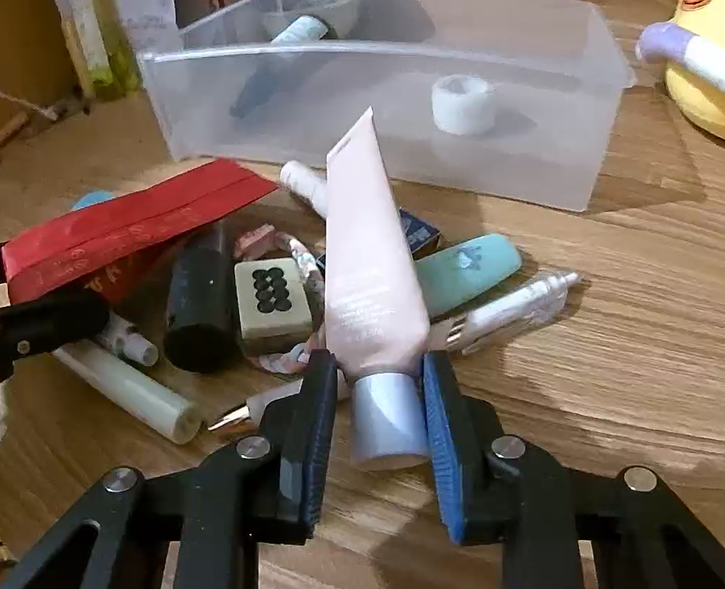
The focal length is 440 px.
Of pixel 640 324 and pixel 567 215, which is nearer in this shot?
pixel 640 324

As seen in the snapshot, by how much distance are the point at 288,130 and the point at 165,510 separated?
0.200 metres

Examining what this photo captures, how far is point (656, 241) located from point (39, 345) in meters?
0.262

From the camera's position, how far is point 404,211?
7.65 inches

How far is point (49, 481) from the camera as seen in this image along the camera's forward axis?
0.126 meters

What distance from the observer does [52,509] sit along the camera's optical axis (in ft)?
0.386

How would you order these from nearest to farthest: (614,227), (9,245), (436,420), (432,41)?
(436,420) → (9,245) → (614,227) → (432,41)

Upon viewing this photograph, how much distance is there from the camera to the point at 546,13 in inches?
9.47

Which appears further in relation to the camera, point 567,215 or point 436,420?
point 567,215

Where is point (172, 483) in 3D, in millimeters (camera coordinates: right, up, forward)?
(-36, -36, 72)

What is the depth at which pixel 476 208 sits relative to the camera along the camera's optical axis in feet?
0.667

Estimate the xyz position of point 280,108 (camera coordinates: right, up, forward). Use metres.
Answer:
(-0.043, 0.095, 0.209)

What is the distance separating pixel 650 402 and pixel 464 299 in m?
0.080

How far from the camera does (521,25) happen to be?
0.837 ft

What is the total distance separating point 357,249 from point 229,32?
0.748ft

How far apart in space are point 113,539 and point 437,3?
0.341m

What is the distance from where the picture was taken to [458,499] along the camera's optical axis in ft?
0.224

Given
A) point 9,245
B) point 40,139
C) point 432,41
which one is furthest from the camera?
point 40,139

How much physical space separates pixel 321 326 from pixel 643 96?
32.5 centimetres

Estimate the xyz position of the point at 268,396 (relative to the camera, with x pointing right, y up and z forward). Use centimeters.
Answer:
(-3.0, -3.3, 13.7)

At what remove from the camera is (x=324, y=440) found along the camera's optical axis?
0.088 metres

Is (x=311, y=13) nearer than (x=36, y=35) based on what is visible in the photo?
Yes

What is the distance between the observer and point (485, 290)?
163 millimetres
